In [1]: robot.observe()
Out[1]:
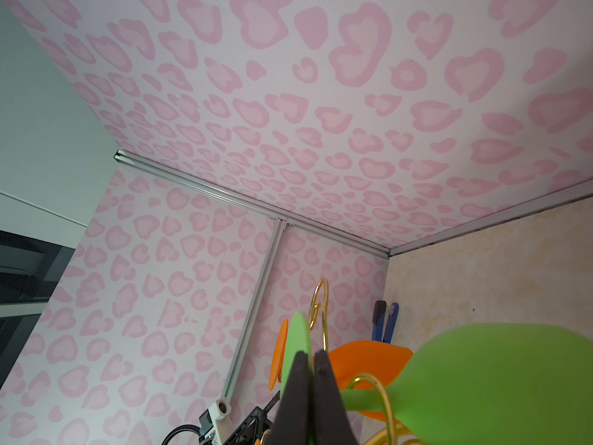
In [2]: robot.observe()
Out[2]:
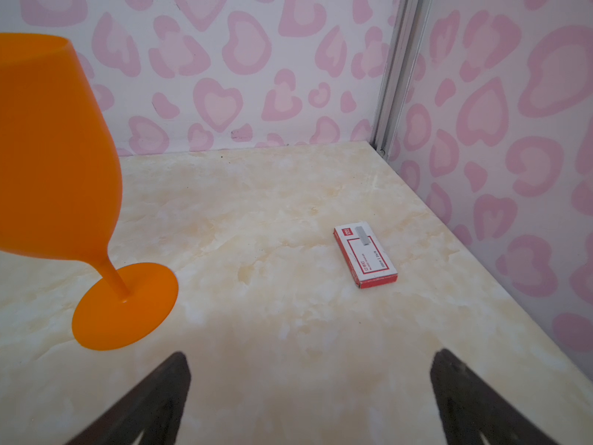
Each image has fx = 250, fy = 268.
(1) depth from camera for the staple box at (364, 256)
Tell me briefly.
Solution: Depth: 24.3 cm.
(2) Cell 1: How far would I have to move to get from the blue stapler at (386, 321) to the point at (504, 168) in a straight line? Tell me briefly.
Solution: I get 47.1 cm.
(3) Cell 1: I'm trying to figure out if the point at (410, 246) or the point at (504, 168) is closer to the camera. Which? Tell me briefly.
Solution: It's the point at (504, 168).
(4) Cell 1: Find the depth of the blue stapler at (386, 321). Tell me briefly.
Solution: The depth is 69.6 cm.
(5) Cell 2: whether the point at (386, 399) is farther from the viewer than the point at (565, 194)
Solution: No
